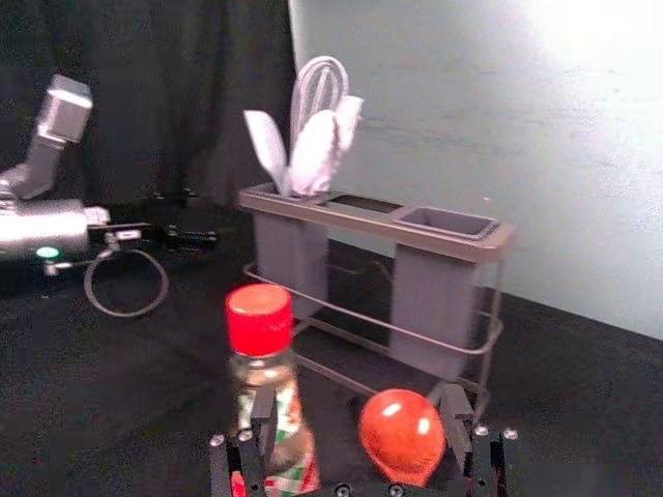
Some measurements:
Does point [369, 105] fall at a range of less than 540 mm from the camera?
No.
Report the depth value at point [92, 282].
Roughly 546 mm.
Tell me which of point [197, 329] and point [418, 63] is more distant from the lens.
Point [418, 63].
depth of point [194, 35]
Roughly 852 mm.
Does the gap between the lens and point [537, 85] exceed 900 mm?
No.
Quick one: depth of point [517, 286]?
Roughly 828 mm.
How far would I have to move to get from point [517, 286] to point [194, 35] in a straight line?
Roughly 850 mm.
